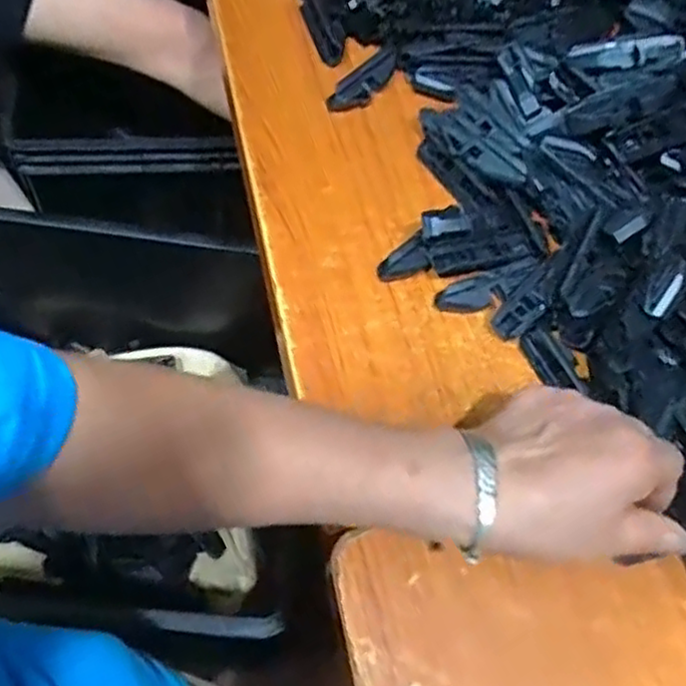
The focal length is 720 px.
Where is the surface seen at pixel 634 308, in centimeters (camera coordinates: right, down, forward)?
(16.8, -2.0, 41.6)

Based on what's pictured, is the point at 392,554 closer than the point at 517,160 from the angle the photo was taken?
Yes

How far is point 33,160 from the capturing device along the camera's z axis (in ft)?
2.902

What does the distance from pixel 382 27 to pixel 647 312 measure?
30.9cm

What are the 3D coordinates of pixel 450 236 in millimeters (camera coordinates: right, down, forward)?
(67, -66, 453)

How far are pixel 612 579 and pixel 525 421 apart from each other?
4.23 inches

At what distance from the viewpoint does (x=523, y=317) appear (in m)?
0.448

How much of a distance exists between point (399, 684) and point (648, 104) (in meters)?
0.377

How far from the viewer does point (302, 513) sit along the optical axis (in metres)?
0.326

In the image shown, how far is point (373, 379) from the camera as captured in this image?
0.430 m

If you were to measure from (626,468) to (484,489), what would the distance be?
6.9 cm

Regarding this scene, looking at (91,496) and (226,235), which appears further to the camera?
(226,235)

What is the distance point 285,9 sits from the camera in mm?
592

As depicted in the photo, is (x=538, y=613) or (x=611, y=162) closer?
(x=538, y=613)

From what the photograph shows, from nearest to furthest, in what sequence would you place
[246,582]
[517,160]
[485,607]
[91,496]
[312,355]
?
[91,496], [485,607], [312,355], [517,160], [246,582]

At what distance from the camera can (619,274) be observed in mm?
445

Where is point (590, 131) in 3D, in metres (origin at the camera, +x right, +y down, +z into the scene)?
(0.162, -0.138, 0.472)

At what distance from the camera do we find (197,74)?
0.859 meters

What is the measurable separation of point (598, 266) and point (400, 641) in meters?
0.249

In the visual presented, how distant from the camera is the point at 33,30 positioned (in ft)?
2.714

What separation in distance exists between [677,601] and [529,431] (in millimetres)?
136

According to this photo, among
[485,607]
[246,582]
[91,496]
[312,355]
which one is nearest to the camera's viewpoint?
[91,496]

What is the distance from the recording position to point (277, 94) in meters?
0.546
